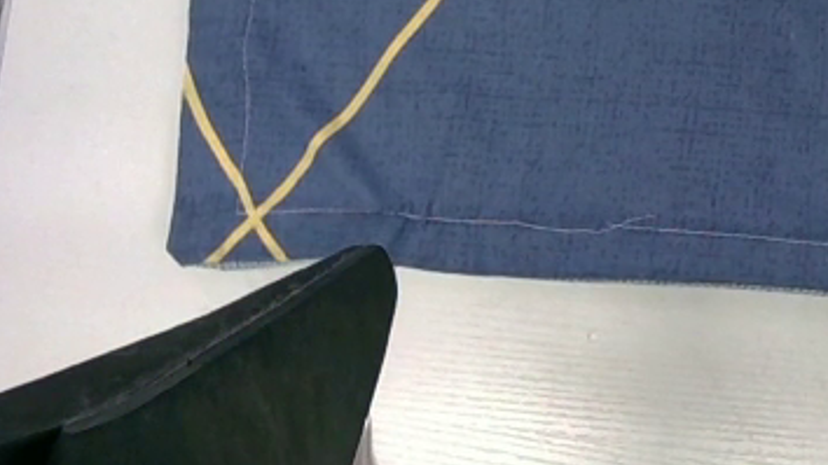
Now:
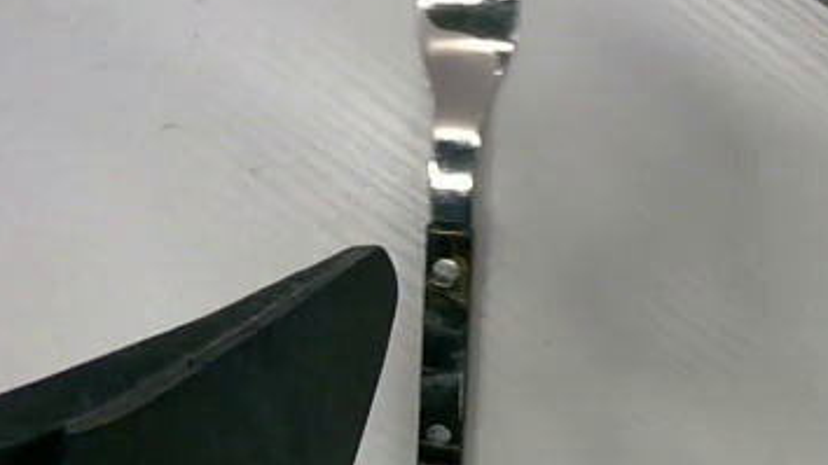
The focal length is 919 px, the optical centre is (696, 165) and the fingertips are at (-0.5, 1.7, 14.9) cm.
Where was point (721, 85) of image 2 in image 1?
[511, 366]
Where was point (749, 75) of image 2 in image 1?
[525, 351]
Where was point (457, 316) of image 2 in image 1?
out of view
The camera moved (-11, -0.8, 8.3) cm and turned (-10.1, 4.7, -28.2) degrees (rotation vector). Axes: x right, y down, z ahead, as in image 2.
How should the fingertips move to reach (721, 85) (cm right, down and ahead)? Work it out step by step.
In image 1: (511, 366)
Lens distortion: small
Without the rotation = (511, 366) rotated by (10.1, -4.7, 28.2) degrees = (402, 80)
Parallax in x = 402 - 721 = -319 px
Pixels from centre = 402 - 696 = -294 px
Depth = (focal length * move right - pixels from centre * move ahead) / parallax = (919 * (-11) - (-294) * 8.3) / (-319) = (-10109 - (-2440.2)) / (-319) = -7668.8 / (-319) = 24.0 cm
Right of the camera = (x - centre x) * depth / focal length = (721 - 696) * 24.0 / 919 = 0.7 cm
Down from the camera = (y - centre y) * depth / focal length = (85 - 165) * 24.0 / 919 = -2.1 cm
Offset = (right, down, depth) - fingertips = (0.7, -2.1, 24.0) - (-0.5, 1.7, 14.9) = (1.2, -3.8, 9.1) cm
Between the fingers? no
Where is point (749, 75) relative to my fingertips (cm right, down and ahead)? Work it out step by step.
In image 1: (525, 351)
Lens distortion: small
Without the rotation = (525, 351) rotated by (10.1, -4.7, 28.2) degrees = (421, 73)
Parallax in x = 421 - 749 = -328 px
Pixels from centre = 421 - 696 = -275 px
Depth = (focal length * move right - pixels from centre * move ahead) / parallax = (919 * (-11) - (-275) * 8.3) / (-328) = (-10109 - (-2282.5)) / (-328) = -7826.5 / (-328) = 23.9 cm
Right of the camera = (x - centre x) * depth / focal length = (749 - 696) * 23.9 / 919 = 1.4 cm
Down from the camera = (y - centre y) * depth / focal length = (75 - 165) * 23.9 / 919 = -2.3 cm
Offset = (right, down, depth) - fingertips = (1.4, -2.3, 23.9) - (-0.5, 1.7, 14.9) = (1.9, -4.0, 9.0) cm
Between the fingers? no
